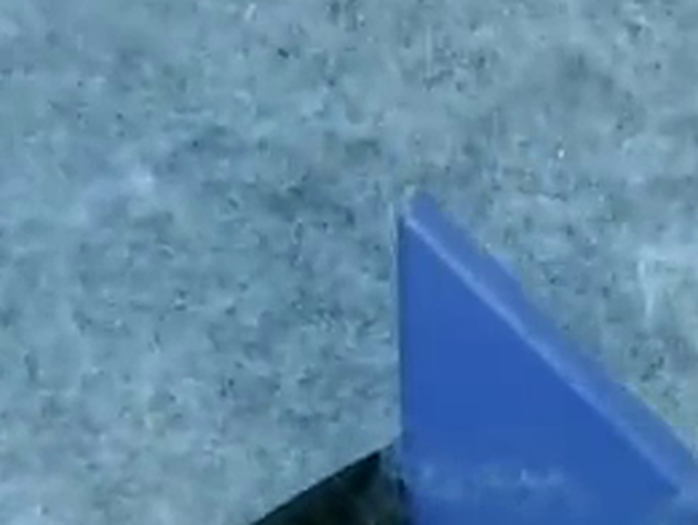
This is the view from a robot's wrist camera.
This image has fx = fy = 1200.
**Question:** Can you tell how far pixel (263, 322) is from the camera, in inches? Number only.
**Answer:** 5.5

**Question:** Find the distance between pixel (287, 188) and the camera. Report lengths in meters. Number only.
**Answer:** 0.134

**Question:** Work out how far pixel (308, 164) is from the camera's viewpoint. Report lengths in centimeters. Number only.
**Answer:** 13.3

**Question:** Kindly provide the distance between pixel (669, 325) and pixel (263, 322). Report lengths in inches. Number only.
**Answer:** 1.8

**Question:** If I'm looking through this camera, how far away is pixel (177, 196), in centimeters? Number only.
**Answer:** 13.7

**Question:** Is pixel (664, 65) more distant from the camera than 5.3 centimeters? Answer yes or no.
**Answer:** yes

